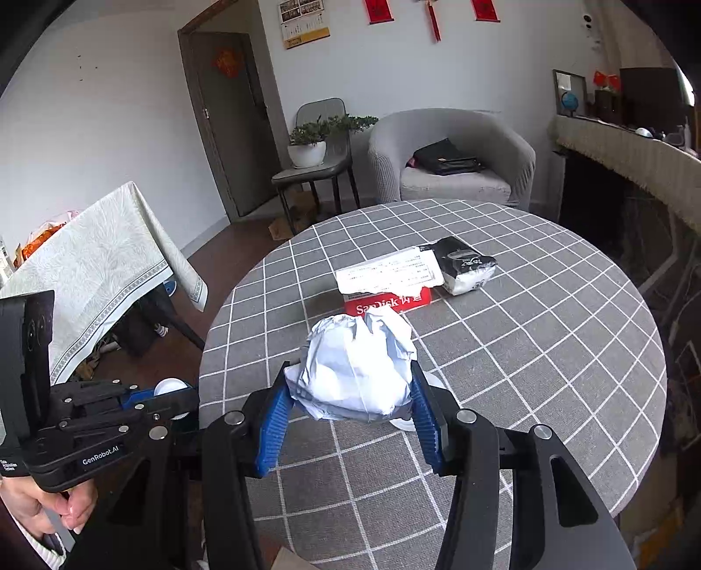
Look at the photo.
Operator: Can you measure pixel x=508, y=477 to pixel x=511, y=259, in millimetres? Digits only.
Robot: 229
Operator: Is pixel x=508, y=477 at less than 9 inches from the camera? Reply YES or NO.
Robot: YES
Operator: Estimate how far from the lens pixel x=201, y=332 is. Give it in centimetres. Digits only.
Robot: 110.8
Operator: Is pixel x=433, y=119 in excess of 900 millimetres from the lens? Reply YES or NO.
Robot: YES
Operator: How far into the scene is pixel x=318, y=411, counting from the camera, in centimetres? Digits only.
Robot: 9.4
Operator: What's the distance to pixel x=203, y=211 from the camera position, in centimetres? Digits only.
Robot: 202.6
